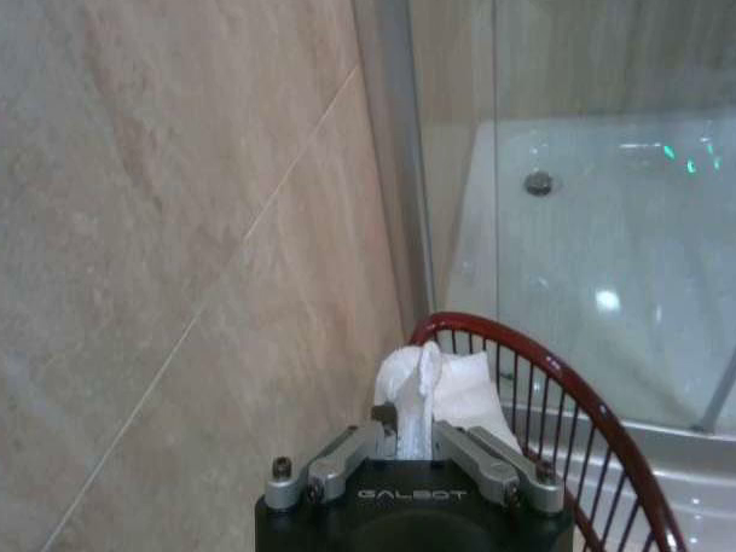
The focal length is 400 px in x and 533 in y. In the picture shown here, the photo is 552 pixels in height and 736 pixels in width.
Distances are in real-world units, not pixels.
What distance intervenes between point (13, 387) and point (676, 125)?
1.342 ft

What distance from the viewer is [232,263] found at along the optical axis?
0.192m

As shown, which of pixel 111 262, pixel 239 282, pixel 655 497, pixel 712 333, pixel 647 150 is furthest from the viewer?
pixel 712 333

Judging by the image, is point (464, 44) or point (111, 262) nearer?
point (111, 262)

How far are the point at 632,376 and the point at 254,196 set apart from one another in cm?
44.5

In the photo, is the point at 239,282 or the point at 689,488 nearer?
the point at 239,282

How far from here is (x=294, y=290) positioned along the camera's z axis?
24.4cm

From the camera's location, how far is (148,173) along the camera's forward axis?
14.8 cm

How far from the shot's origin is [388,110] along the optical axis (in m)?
0.341

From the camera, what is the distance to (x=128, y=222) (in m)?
0.143

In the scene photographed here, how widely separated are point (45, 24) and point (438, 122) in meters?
0.287

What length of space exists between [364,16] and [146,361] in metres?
0.246

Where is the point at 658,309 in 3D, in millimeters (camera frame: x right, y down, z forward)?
(295, 26, 385)

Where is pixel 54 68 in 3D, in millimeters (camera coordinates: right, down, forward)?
(-92, -46, 118)

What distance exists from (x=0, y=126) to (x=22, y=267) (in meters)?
0.029

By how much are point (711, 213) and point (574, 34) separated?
17.2cm

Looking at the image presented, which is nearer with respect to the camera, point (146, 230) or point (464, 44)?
point (146, 230)

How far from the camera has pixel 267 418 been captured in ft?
0.747

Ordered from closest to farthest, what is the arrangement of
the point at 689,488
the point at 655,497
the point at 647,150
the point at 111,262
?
the point at 111,262, the point at 655,497, the point at 647,150, the point at 689,488

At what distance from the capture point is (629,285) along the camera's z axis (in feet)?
1.249

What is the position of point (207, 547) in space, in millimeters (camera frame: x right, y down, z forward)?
(-77, 98, 189)

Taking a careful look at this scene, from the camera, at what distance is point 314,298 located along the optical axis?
0.880ft

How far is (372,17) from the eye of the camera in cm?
30.6
